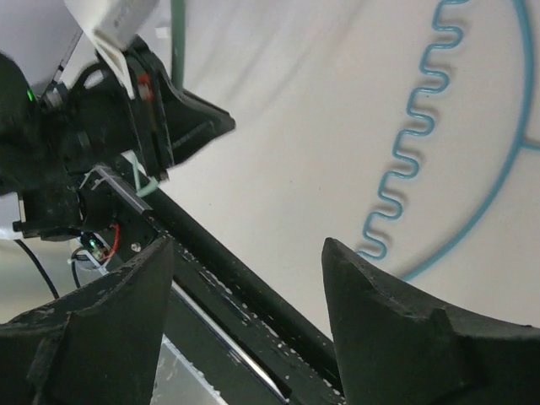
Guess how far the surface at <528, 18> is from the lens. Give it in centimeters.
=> 37.1 centimeters
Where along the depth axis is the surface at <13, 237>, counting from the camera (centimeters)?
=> 40.7 centimeters
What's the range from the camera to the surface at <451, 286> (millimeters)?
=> 388 millimeters
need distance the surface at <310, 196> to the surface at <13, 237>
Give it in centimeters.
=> 35.4 centimeters
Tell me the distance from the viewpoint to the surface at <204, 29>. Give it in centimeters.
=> 50.8 centimeters
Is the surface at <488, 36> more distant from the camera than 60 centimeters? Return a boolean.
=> false
